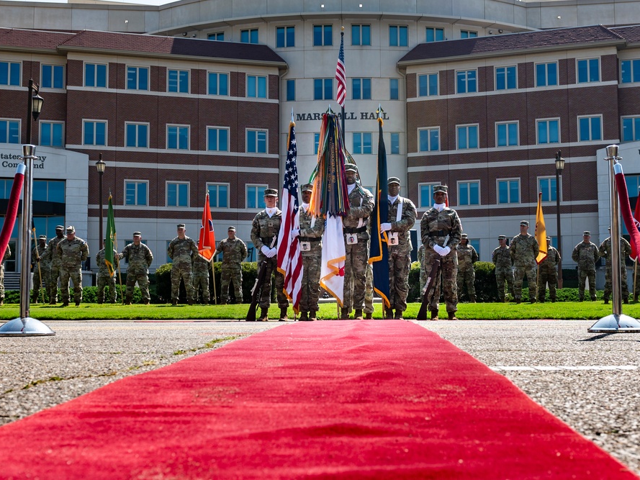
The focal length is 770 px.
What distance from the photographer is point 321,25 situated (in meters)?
43.8

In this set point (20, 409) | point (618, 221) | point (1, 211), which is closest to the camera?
point (20, 409)

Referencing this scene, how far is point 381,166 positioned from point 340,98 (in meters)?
4.27

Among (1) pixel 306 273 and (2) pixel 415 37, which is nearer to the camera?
(1) pixel 306 273

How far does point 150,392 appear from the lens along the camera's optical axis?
3.46 m

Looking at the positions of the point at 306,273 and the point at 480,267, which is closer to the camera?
the point at 306,273

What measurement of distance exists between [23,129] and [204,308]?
2829 cm

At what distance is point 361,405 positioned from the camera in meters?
3.04

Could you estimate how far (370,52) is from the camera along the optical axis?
43.4 meters

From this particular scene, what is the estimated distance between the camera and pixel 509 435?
2.43 metres

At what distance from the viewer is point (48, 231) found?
40.6 m

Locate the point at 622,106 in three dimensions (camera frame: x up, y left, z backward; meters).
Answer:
(7.10, -16.11, -41.21)

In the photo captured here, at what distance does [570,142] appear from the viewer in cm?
4088

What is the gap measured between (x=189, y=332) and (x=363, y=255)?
439 cm

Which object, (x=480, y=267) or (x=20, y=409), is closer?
(x=20, y=409)

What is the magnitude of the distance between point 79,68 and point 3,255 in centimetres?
3521

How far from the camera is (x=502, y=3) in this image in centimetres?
4670

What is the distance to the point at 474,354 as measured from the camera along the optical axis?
18.4ft

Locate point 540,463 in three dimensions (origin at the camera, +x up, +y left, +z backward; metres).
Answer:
(-0.60, -0.59, -2.06)

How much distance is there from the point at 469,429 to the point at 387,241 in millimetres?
10019

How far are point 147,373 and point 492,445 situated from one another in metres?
2.47

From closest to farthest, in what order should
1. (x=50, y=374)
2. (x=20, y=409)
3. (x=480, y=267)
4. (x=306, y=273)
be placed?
(x=20, y=409), (x=50, y=374), (x=306, y=273), (x=480, y=267)

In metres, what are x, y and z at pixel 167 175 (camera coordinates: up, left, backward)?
(3.48, 8.29, -41.85)
